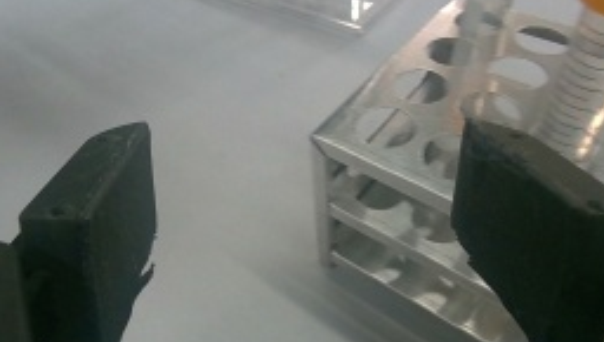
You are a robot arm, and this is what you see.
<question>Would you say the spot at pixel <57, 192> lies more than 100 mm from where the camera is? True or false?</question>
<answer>False</answer>
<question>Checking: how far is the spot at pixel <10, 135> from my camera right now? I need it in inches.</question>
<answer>11.0</answer>
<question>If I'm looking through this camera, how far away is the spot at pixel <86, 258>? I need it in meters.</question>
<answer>0.070</answer>
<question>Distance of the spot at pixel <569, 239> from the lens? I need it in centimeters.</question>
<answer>7.6</answer>
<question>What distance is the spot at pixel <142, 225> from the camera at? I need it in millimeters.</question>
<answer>93</answer>
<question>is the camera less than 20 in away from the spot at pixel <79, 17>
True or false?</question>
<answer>True</answer>
